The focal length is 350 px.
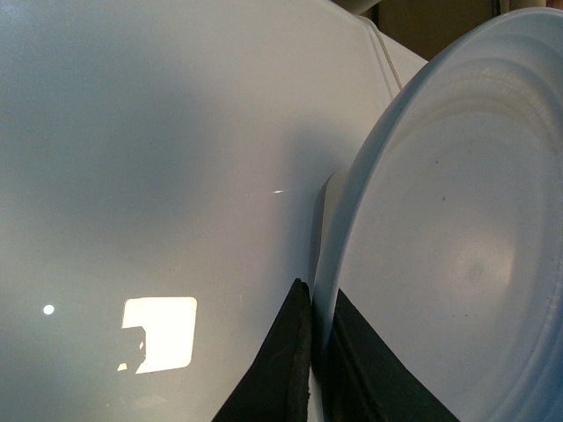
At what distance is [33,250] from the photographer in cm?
28.8

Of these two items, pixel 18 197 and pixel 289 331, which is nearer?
pixel 289 331

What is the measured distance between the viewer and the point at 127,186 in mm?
334

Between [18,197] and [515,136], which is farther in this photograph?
[18,197]

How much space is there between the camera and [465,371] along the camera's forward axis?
16.1 centimetres

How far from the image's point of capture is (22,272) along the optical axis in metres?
0.282

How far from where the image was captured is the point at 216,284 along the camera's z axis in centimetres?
37.8

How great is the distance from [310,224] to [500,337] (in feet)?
0.979

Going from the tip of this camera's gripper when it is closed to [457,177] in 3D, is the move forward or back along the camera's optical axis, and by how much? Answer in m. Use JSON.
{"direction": "forward", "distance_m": 0.038}

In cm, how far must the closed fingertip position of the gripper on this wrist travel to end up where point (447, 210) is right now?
7.1

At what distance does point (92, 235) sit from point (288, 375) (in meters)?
0.302

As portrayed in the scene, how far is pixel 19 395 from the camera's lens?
275mm

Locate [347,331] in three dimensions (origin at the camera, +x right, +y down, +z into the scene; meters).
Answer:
(0.015, 0.025, 0.077)

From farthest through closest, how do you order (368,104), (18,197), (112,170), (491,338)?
(368,104) → (112,170) → (18,197) → (491,338)

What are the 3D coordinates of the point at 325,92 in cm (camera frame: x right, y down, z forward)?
(6.2, -17.3, 49.1)

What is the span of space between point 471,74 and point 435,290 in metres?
0.082

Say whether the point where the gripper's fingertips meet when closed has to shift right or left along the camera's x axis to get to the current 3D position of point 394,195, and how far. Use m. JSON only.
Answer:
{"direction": "right", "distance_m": 0.030}

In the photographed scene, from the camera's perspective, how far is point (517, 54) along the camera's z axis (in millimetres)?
128

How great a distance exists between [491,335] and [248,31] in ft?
1.345

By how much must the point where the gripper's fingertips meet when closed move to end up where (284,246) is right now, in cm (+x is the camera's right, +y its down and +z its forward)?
(-0.5, 1.6, 33.0)

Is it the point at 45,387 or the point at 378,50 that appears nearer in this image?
the point at 45,387

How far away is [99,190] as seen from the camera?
0.320 m

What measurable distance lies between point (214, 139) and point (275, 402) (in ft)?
1.177

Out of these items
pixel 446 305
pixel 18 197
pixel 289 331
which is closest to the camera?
pixel 289 331

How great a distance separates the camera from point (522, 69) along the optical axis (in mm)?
135

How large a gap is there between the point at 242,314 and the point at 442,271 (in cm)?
28.8

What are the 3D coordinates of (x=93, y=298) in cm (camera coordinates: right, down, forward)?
(-16.7, 7.3, 31.0)
